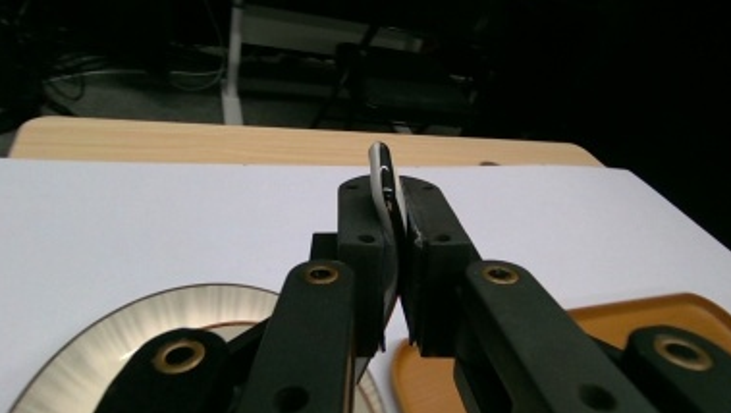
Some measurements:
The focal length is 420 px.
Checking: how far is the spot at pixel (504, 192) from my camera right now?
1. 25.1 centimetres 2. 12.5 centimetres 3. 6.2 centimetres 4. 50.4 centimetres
4
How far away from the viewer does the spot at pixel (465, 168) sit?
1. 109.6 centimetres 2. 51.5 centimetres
2
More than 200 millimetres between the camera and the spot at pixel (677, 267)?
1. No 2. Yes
2
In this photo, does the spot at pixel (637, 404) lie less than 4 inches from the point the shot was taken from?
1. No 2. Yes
2
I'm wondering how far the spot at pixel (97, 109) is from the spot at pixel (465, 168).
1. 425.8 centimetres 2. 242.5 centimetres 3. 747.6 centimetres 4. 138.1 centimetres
4
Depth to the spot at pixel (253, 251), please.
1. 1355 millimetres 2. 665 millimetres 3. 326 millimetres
3
